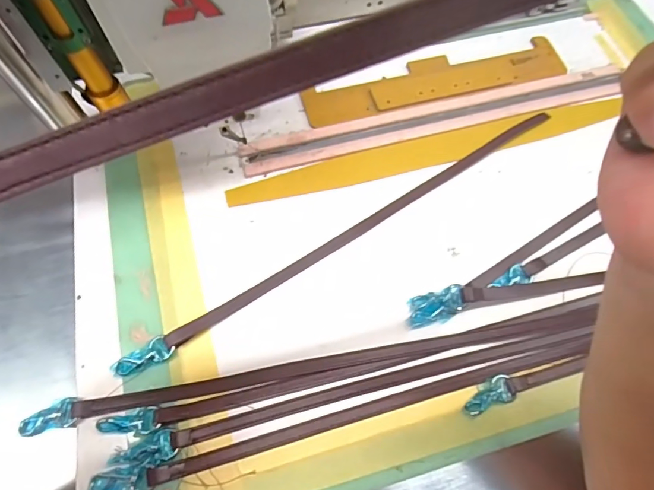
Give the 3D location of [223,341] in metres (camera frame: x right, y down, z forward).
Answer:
(-0.093, 0.087, 0.372)

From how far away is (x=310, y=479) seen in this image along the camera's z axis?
0.332 m

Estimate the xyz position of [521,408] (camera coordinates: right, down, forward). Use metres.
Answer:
(0.164, 0.138, 0.348)

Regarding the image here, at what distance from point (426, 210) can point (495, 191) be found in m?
0.077

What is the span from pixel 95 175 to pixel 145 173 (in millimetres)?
52

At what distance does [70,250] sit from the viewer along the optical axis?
16.02 inches

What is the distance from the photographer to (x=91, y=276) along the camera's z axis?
397mm

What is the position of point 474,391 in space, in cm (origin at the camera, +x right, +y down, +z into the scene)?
(12.8, 12.6, 35.7)

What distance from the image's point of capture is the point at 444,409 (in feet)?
1.136

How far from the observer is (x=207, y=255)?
0.404 m

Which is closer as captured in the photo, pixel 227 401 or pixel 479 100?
pixel 227 401

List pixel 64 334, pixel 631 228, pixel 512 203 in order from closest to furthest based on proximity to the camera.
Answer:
pixel 631 228
pixel 64 334
pixel 512 203

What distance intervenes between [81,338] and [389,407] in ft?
0.921

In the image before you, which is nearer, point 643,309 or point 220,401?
point 643,309

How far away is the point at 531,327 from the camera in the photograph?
0.368 meters

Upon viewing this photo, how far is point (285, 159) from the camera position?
0.450m

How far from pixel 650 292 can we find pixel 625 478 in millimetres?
134

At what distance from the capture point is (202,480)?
327 millimetres

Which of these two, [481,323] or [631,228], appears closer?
[631,228]

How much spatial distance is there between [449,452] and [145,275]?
0.312 m

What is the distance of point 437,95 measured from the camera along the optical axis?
0.481 metres

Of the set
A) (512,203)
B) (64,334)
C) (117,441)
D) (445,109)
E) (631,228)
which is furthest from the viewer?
(445,109)

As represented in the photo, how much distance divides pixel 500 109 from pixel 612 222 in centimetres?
35.9
